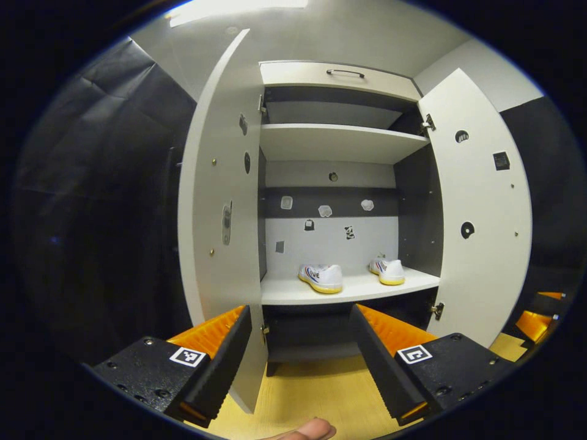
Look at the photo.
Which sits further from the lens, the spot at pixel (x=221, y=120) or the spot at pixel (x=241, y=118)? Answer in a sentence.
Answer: For the spot at pixel (x=241, y=118) versus the spot at pixel (x=221, y=120), the deeper object is the spot at pixel (x=241, y=118).
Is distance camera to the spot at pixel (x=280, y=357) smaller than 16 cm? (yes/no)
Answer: no
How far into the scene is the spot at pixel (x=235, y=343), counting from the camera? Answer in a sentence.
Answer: Relative to the camera, the spot at pixel (x=235, y=343) sits at a depth of 9.4 cm.
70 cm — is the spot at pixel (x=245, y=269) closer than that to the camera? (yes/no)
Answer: yes
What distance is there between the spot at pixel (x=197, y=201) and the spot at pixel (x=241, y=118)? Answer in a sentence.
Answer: The distance separating the spot at pixel (x=197, y=201) and the spot at pixel (x=241, y=118) is roughly 19.2 cm.
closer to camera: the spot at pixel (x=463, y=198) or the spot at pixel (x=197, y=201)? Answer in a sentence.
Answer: Comparing the spot at pixel (x=463, y=198) and the spot at pixel (x=197, y=201), the smaller distance from the camera belongs to the spot at pixel (x=197, y=201).
